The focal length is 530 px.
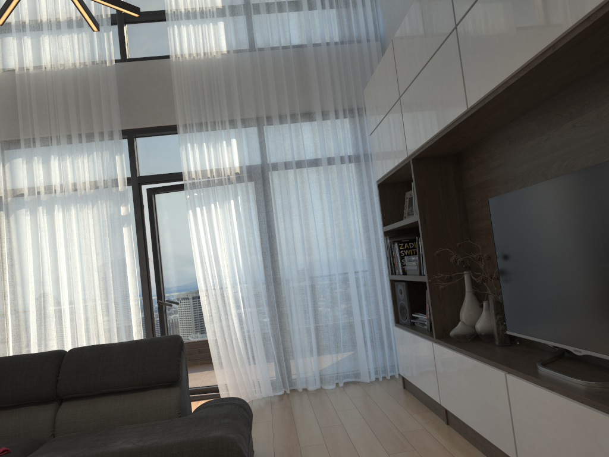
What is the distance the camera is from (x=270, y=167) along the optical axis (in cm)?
463

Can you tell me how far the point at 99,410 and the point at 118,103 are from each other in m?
2.85

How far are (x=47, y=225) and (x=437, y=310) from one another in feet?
10.6

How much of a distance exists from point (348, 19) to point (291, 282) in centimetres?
250

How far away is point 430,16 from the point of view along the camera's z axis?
8.95 ft

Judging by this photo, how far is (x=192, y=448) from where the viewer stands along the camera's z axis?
7.05ft

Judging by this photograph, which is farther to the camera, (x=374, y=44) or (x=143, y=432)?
(x=374, y=44)

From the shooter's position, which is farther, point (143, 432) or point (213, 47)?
point (213, 47)

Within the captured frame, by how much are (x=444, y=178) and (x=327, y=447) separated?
1.80m

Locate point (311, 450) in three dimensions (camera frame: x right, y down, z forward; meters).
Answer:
(0.04, 1.30, 3.09)

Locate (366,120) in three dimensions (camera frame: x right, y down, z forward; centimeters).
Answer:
(57, -100, 488)

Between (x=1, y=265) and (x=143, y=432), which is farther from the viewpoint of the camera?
(x=1, y=265)

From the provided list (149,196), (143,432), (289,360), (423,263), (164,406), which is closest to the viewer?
(143,432)

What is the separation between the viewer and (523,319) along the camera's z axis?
250cm

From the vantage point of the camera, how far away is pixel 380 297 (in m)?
4.61

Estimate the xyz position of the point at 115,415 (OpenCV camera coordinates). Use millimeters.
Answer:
(-981, 968, 2739)

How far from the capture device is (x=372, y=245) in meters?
4.68

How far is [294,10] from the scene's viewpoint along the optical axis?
4952mm

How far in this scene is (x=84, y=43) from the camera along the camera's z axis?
186 inches

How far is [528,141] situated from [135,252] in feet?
11.5

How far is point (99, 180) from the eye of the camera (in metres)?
4.53

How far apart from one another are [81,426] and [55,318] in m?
1.94

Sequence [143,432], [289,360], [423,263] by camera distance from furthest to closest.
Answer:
1. [289,360]
2. [423,263]
3. [143,432]
